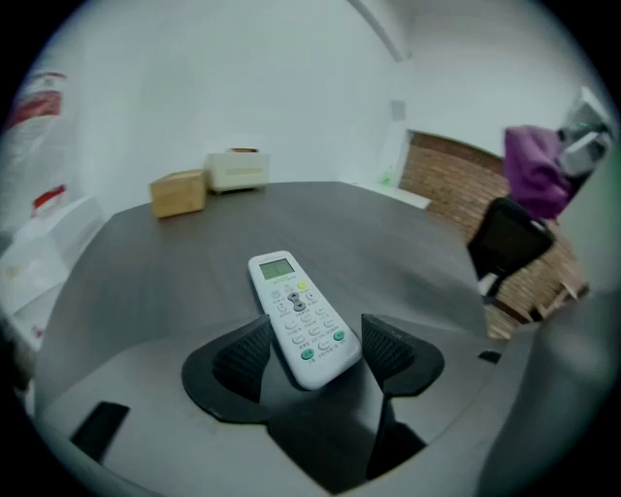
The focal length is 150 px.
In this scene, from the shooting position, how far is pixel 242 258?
178 millimetres

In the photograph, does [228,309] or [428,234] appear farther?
[428,234]

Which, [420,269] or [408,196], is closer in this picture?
[420,269]

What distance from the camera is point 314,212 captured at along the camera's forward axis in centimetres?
36.0

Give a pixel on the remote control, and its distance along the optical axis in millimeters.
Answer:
(294,306), 96 millimeters

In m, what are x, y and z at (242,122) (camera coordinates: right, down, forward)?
(-0.268, -0.462, 0.421)

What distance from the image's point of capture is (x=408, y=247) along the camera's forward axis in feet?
0.863

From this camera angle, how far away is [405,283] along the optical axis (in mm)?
173

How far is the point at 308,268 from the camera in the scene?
0.589 ft

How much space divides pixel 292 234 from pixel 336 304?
5.76 inches

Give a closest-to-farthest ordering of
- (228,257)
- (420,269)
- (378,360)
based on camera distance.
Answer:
1. (378,360)
2. (228,257)
3. (420,269)

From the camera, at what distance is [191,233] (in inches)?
8.32

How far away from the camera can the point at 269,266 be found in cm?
11.7

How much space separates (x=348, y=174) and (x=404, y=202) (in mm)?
496

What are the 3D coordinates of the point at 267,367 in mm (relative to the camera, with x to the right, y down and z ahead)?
(-33, 86, 83)

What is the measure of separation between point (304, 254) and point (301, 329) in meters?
0.124

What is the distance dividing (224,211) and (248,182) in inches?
7.72

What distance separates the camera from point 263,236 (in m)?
0.231
